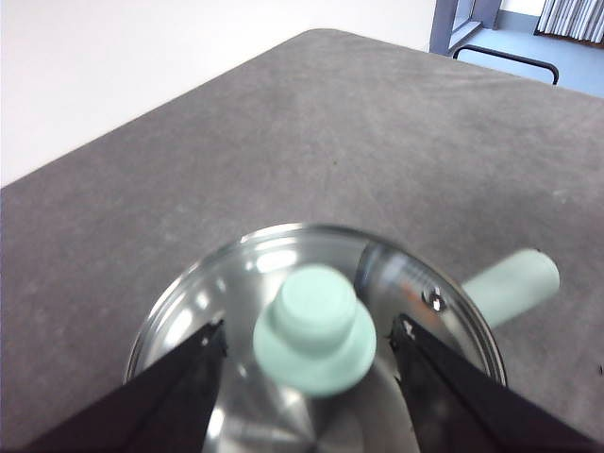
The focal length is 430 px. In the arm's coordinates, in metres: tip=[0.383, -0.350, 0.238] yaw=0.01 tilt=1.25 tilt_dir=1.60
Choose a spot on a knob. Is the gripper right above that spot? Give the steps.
Knob: at (314, 327)
Where the gripper would land: (316, 389)
Offset right in the picture ≈ 0.001 m
Offset up in the picture ≈ 0.011 m
Picture right, in the arm's axes = (cos(yaw), sin(yaw)) = (cos(0.01), sin(0.01)) = (1.000, 0.010)
Picture up, in the arm's axes = (-sin(yaw), cos(yaw)) = (-0.010, 1.000)
Move = offset right × picture right + offset up × picture up = 0.001 × (1.000, 0.010) + 0.011 × (-0.010, 1.000) = (0.001, 0.011) m
Goal = tip + move = (0.383, -0.350) + (0.001, 0.011) = (0.384, -0.339) m
Length of the move = √(0.001² + 0.011²) = 0.011 m
Lined up (within 0.02 m)? 0.011 < 0.02, so yes
